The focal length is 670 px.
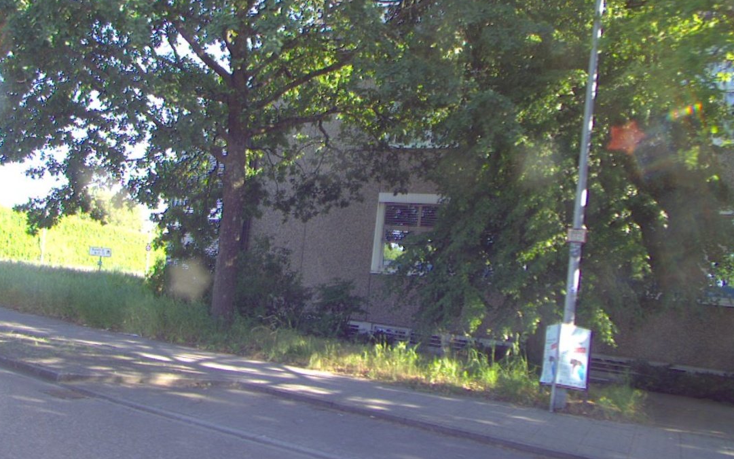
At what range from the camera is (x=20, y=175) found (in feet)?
46.9

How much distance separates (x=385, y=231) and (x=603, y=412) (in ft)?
38.6

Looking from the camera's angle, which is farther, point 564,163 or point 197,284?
point 197,284

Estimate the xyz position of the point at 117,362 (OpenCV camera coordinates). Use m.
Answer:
(-3.67, 1.88, 9.37)

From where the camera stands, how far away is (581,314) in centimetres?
1192

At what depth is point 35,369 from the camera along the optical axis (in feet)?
27.1

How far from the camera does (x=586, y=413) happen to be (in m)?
10.0

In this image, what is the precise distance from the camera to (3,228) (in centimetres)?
6794

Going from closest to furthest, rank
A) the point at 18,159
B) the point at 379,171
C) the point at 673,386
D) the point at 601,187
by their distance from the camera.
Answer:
the point at 601,187
the point at 18,159
the point at 673,386
the point at 379,171

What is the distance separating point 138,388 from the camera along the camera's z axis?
8268mm

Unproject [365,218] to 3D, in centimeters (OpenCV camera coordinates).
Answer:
(-9, -33, 2138)

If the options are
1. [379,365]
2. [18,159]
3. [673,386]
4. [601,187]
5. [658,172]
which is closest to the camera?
[379,365]

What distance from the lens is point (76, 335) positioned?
11748 mm

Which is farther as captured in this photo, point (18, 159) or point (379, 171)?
point (379, 171)

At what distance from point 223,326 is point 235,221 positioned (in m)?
2.18

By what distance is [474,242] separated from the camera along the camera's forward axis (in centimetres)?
1247

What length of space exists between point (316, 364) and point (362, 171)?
9.40m

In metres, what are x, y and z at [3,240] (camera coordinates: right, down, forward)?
(-39.24, 0.88, 67.75)

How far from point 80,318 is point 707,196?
12.5 metres

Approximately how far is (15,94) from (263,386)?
327 inches

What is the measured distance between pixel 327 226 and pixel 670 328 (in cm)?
997

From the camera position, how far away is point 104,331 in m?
13.0

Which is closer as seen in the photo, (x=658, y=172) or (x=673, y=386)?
(x=658, y=172)
